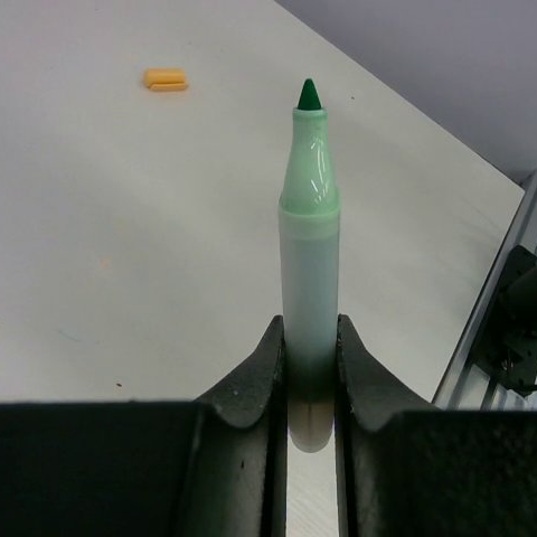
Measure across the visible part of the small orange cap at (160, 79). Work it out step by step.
Real size ≈ 4.3 cm
Edge pixels: (143, 79), (185, 79)
Size in the image = 185 - 143 = 42 px
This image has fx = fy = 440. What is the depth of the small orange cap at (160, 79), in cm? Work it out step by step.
Distance from the camera = focal length * real size / size in the image = 440 * 4.3 / 42 = 45.0 cm
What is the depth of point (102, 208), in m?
0.370
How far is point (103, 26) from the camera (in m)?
0.496
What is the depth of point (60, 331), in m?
0.307
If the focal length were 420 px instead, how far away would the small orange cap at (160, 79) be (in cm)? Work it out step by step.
Distance from the camera = focal length * real size / size in the image = 420 * 4.3 / 42 = 43.0 cm
